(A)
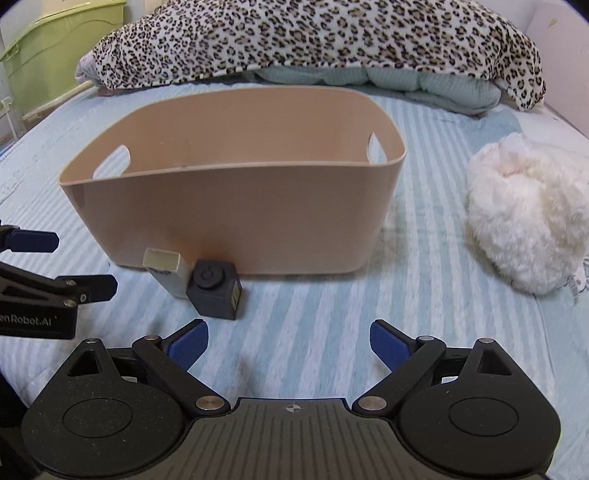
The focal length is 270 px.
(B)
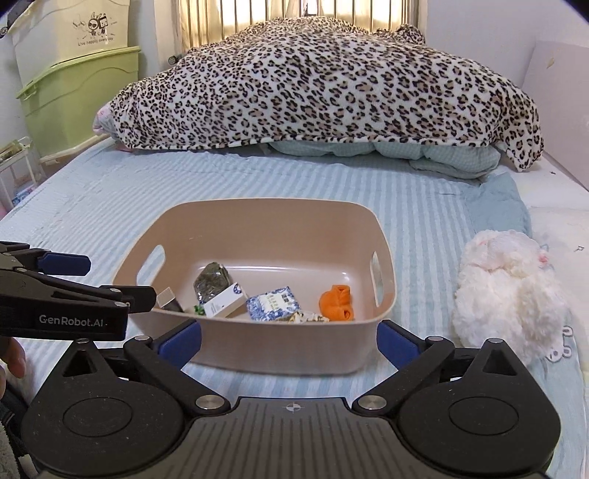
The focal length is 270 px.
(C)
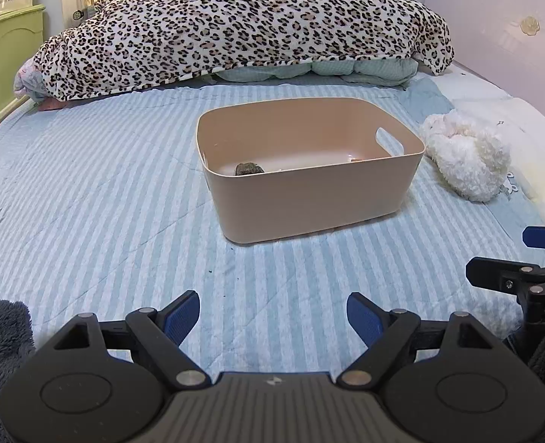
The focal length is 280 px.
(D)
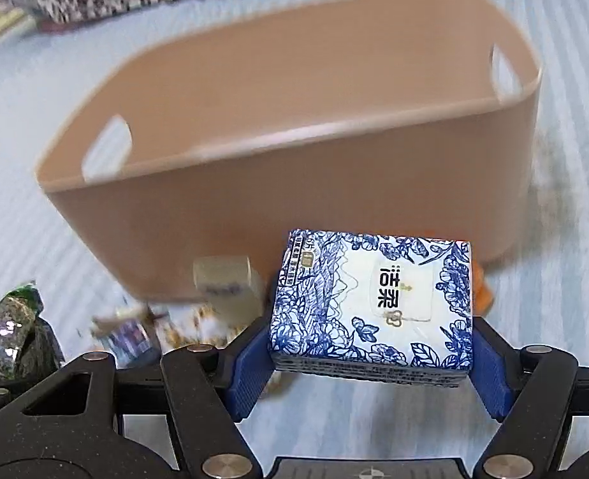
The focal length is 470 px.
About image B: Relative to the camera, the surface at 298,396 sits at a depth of 27.2 cm.
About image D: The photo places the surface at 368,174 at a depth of 20.7 cm.
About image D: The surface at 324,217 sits 22.8 cm from the camera.
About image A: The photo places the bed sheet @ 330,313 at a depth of 21.8 cm.
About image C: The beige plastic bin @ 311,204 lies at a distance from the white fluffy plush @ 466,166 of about 30.6 cm.
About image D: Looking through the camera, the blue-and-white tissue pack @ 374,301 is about 12.3 cm away.
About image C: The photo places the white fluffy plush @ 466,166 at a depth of 39.4 cm.
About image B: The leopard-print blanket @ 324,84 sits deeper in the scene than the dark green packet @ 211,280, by 20.1 cm.
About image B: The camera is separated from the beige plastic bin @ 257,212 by 37.3 cm.
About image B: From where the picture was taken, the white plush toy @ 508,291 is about 25.5 cm away.
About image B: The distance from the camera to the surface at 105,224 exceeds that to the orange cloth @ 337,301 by 17.1 cm.
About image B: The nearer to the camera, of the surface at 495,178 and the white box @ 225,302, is the white box @ 225,302.
